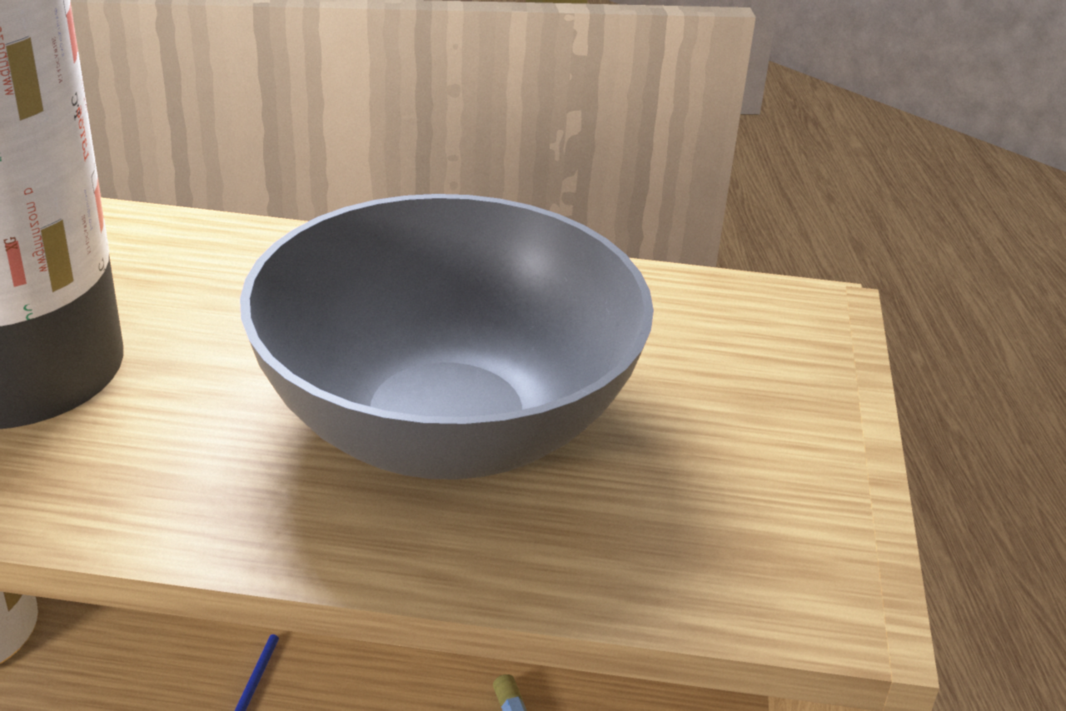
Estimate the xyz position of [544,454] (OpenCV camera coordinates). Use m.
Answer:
(0.003, 0.030, 0.403)

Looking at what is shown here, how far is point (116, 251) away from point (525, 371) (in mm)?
179

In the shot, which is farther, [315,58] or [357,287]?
[315,58]

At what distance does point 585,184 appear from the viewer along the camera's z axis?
1.099 metres

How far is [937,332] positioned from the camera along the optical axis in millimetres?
2934

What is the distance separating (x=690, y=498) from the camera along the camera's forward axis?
0.424m

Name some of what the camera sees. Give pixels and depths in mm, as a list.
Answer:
- bowl (445, 330): 477 mm

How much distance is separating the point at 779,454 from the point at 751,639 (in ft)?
0.280

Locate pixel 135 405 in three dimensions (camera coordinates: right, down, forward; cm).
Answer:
(-13.4, 1.7, 44.7)

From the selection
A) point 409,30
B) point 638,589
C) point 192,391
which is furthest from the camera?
point 409,30

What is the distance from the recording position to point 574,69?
1038 millimetres

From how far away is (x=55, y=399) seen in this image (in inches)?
17.17

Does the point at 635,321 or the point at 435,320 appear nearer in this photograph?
the point at 635,321

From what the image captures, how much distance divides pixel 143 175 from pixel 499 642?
78.1 centimetres

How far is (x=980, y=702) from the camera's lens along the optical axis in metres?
2.092

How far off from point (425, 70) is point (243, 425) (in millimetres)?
636

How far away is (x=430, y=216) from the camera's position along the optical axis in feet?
1.554

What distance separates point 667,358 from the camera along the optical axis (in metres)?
0.485
